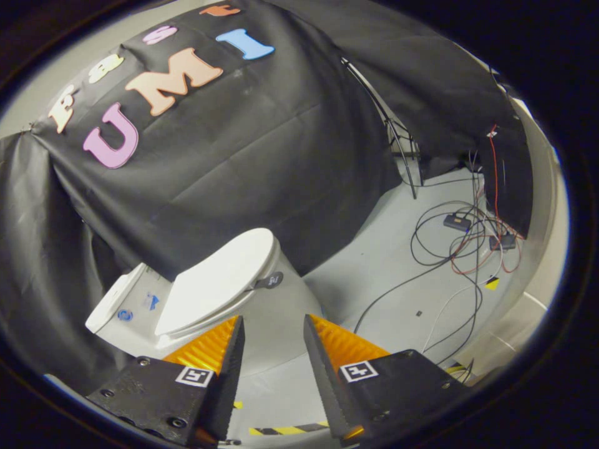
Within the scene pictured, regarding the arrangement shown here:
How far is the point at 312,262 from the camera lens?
0.882 meters

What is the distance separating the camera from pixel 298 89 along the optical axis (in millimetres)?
606

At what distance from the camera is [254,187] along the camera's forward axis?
0.709 meters

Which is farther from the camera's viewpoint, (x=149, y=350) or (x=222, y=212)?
(x=222, y=212)

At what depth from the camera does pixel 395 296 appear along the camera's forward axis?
0.476 meters

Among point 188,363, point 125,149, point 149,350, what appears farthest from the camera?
point 125,149

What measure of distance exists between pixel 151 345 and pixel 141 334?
0.127 feet

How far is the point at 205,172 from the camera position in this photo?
64.6cm

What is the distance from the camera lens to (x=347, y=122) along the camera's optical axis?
27.87 inches

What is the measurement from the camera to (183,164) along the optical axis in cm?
61.5

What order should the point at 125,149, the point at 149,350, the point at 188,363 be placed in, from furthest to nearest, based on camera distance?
the point at 125,149 → the point at 149,350 → the point at 188,363

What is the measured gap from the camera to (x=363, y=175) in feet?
2.701

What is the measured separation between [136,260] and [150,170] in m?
0.437

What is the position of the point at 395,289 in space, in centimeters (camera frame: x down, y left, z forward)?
(20.8, -28.0, 49.7)

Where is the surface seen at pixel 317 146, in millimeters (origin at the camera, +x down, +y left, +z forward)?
(-341, -75, 711)

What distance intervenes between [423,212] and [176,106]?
1085 millimetres

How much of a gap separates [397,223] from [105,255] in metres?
1.195

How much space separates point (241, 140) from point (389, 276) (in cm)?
72.0

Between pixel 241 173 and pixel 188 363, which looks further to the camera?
pixel 241 173

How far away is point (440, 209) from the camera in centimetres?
66.4

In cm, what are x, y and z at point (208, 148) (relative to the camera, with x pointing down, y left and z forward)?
(-32.0, 31.7, 62.1)

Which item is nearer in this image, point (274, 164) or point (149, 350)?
point (149, 350)

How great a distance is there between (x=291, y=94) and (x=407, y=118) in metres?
0.521
